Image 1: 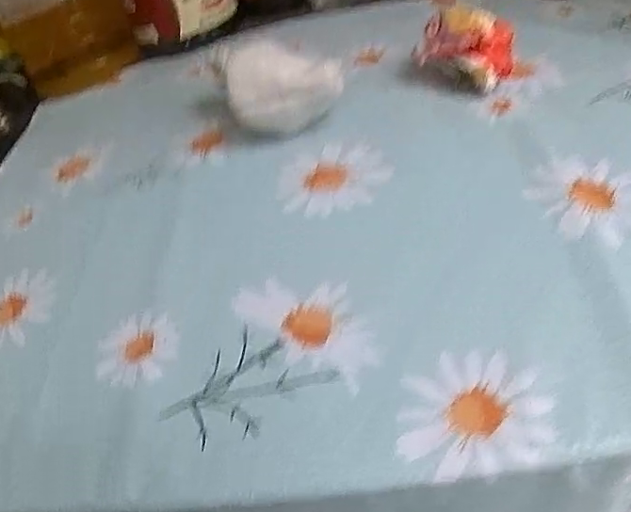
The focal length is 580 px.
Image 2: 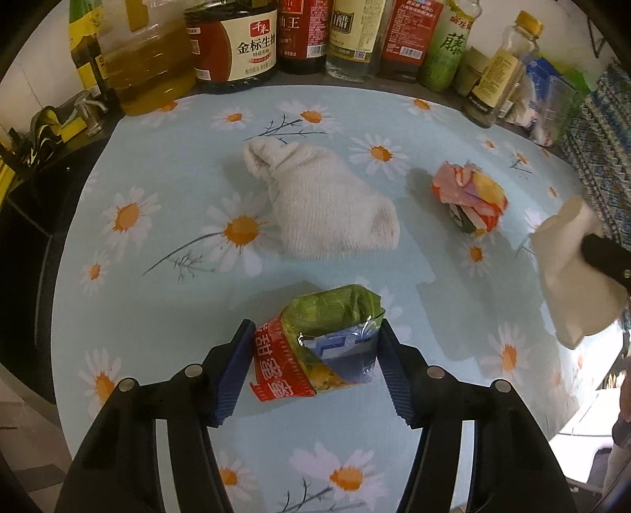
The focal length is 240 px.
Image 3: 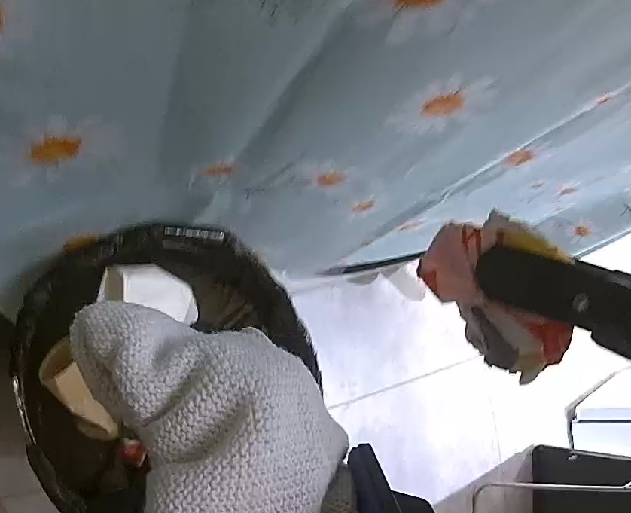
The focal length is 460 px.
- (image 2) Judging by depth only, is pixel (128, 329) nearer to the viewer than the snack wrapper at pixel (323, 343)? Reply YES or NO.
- NO
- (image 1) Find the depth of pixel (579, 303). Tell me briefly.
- 21.2 centimetres from the camera.
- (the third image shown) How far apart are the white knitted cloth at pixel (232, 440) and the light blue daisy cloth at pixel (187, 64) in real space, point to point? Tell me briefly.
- 12.7 centimetres
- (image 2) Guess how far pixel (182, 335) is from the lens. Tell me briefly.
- 12.9 centimetres.
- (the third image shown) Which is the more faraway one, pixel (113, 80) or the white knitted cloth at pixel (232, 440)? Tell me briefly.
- Pixel (113, 80), I'd say.
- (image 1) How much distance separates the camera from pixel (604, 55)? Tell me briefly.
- 36.0 centimetres from the camera.
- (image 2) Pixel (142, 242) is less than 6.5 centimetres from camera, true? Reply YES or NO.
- NO
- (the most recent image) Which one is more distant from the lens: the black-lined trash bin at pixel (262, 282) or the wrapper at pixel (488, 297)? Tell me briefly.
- The farther one is the black-lined trash bin.
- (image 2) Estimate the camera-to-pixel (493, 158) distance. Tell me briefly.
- I'd estimate 22.1 centimetres.
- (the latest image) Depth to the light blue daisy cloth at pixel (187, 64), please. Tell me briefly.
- It's 15.1 centimetres away.
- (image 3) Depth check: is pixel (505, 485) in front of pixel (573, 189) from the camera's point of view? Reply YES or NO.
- NO
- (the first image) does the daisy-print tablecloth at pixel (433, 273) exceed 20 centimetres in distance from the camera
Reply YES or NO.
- YES
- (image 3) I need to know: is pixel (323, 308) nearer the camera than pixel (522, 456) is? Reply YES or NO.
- YES
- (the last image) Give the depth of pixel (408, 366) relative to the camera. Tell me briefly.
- Close to 109.6 centimetres.
